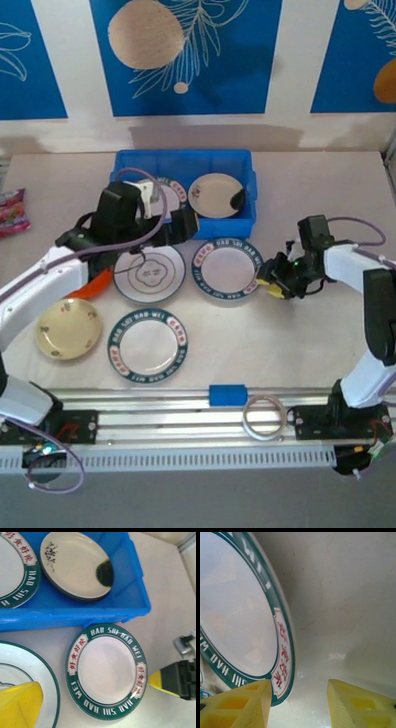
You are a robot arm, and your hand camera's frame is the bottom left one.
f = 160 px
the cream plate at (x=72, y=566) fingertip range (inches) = 12
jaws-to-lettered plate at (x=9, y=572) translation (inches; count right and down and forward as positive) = -7, -2, 8
